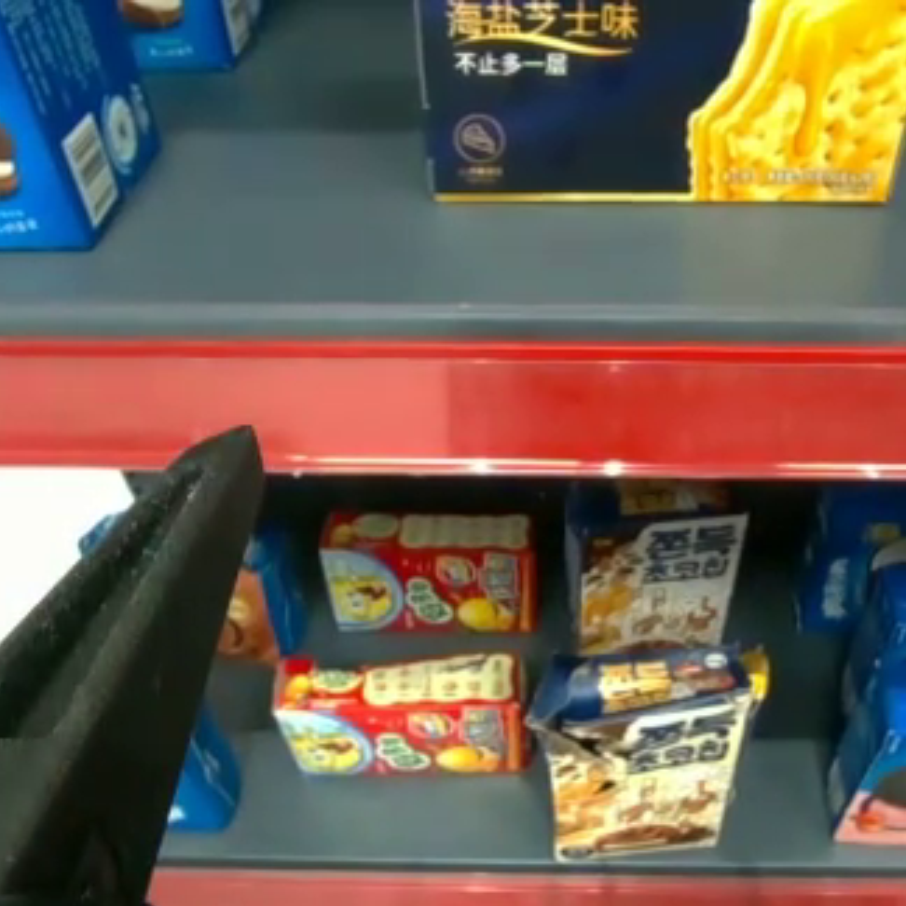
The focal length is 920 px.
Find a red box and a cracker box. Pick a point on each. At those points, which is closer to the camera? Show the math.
Red box: pixel (426, 571), depth ≈ 62.3 cm
Cracker box: pixel (409, 717), depth ≈ 55.7 cm
Comparison: 55.7 < 62.3
Answer: cracker box
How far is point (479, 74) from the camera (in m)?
0.286
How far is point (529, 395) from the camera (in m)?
0.271
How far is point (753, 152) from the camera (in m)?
0.303
